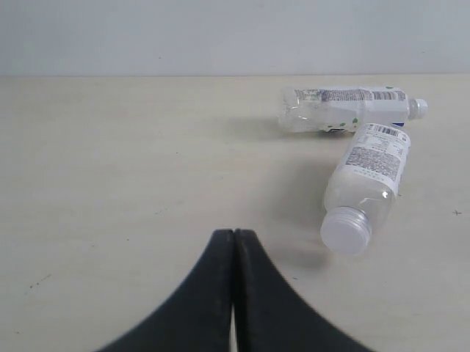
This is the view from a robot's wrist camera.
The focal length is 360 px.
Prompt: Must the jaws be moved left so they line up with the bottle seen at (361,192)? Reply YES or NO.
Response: NO.

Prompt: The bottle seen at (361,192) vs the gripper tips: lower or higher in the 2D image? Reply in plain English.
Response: In the 2D image, the bottle seen at (361,192) appears higher than the gripper tips.

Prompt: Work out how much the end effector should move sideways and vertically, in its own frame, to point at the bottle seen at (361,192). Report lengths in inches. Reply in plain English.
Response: Move 4.5 inches right and 2.8 inches down.

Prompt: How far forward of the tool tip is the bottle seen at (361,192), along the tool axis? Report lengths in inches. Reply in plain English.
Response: Approximately 7.7 inches.

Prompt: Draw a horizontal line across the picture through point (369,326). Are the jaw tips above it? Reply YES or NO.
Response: YES.

